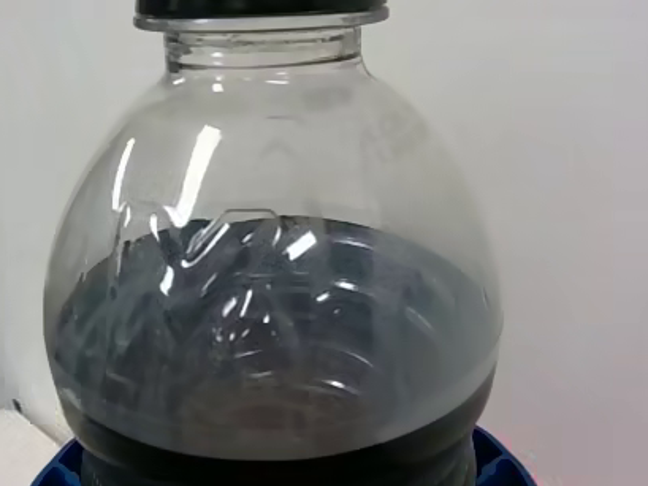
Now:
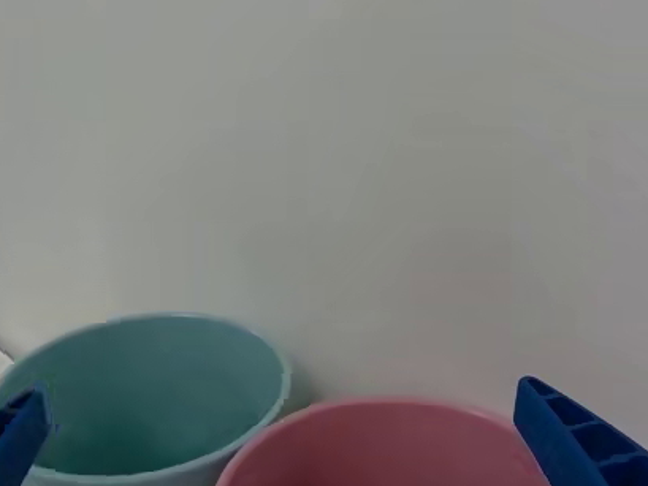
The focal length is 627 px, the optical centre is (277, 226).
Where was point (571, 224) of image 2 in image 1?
[581, 306]
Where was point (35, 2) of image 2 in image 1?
[76, 108]
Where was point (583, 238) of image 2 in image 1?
[593, 318]
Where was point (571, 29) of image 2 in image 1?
[565, 142]
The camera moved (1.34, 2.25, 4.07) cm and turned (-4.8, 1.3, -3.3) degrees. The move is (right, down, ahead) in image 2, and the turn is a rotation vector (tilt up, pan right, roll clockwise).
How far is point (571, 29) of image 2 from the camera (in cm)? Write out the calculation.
Match in image 1: (565, 142)
Lens distortion: small
Corrected for the turn = (565, 142) rotated by (4.8, -1.3, 3.3) degrees = (558, 105)
Shift in y = 105 − 29 = 76 px
Pixels from centre = 105 − 226 = -121 px
Depth = (focal length × move down − pixels from centre × move ahead) ÷ shift = (627 × 2.25 − (-121) × 4.07) ÷ 76 = (1410.75 − (-492.47)) ÷ 76 = 1903.22 ÷ 76 = 25.0 cm
